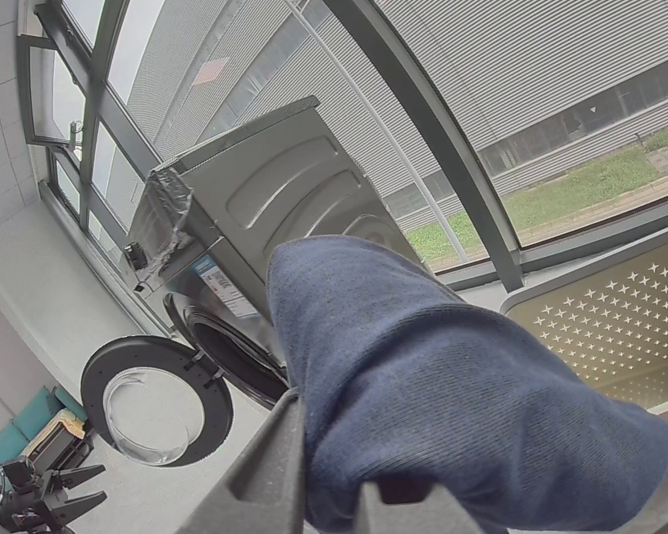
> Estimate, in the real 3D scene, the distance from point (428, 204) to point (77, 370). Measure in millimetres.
4009
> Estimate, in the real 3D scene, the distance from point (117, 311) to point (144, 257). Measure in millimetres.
3864
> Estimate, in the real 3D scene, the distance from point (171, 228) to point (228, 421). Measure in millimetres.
689
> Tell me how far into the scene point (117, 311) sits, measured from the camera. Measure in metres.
3.37
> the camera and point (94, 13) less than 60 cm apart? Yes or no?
no
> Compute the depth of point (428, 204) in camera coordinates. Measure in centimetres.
98
